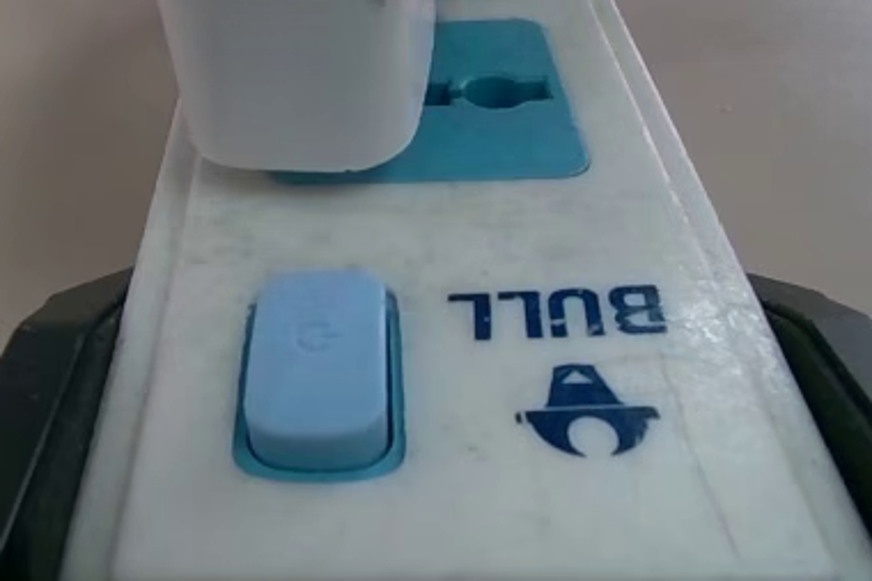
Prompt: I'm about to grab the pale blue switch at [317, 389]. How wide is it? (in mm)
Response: 11 millimeters

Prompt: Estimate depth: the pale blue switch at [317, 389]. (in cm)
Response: 6.7 centimeters

